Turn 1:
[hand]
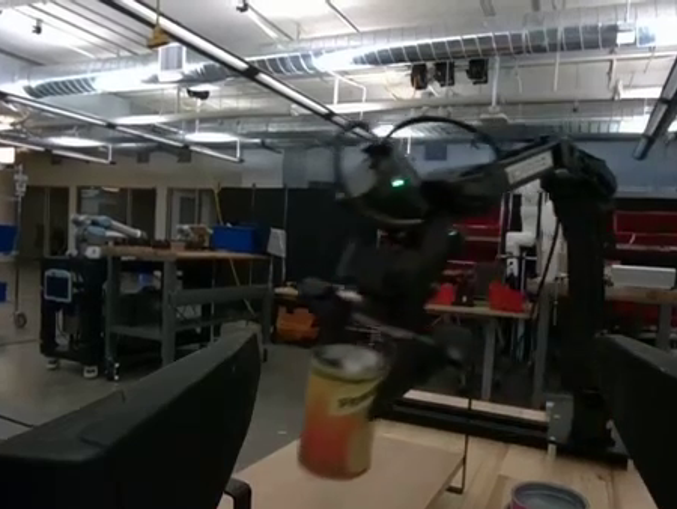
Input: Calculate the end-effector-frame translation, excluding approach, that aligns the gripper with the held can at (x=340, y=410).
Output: 0.056 metres left and 0.183 metres down
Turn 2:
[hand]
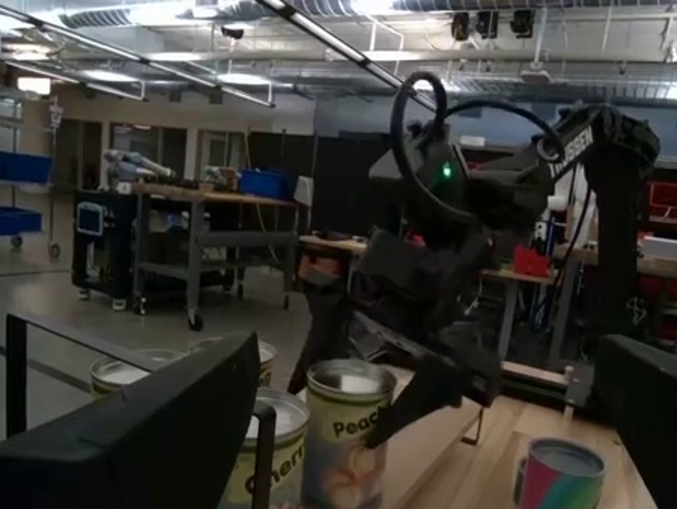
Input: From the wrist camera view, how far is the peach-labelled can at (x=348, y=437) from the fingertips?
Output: ~0.253 metres
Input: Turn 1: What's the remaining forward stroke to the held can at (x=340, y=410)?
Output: ~0.239 metres
